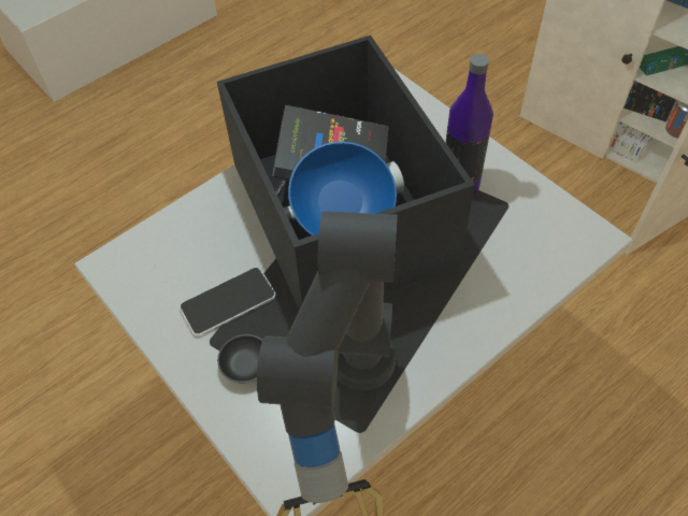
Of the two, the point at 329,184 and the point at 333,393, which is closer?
the point at 333,393

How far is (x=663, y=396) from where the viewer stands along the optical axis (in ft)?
6.217

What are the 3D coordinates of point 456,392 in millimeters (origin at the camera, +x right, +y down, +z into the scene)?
(183, 220, 1207)

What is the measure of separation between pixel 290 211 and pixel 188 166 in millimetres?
1170

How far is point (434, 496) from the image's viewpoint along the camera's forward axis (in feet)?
5.777

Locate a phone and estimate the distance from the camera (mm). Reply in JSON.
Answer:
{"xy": [227, 301], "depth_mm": 1291}

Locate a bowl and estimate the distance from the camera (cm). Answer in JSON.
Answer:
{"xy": [240, 358], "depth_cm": 123.1}

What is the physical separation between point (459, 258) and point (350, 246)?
1.695 feet

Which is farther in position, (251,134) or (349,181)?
(251,134)

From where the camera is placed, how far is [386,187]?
1248mm

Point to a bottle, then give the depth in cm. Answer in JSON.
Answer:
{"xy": [471, 122], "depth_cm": 126.5}

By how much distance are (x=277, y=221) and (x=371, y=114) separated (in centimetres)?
42.9

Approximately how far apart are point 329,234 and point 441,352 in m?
0.470

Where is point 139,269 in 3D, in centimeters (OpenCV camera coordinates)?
(-37.8, 2.1, 134.6)

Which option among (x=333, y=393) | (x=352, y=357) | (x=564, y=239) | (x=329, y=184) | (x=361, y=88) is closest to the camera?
(x=333, y=393)

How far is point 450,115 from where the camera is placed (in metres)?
1.287

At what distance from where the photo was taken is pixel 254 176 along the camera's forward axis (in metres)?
1.258

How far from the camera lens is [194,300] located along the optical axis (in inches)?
50.95

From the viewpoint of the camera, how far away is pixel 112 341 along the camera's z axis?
2023 mm

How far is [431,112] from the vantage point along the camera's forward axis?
5.116 feet
